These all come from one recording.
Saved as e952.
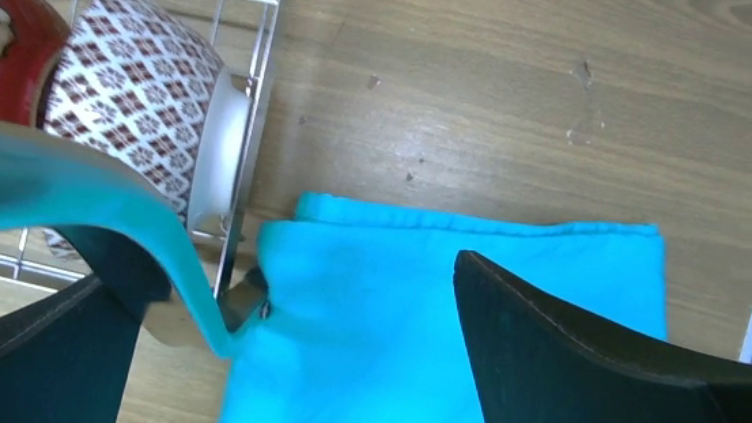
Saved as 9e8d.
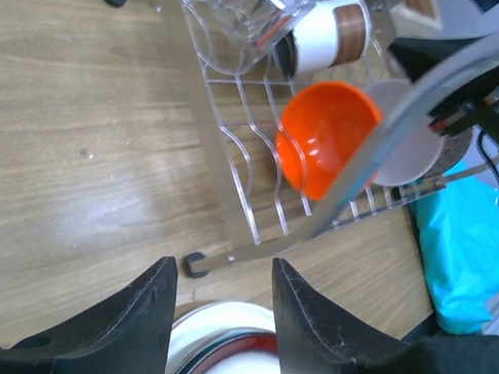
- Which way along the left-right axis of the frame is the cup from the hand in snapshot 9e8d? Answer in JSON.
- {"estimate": "right"}
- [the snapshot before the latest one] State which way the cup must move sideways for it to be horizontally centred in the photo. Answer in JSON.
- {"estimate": "right"}
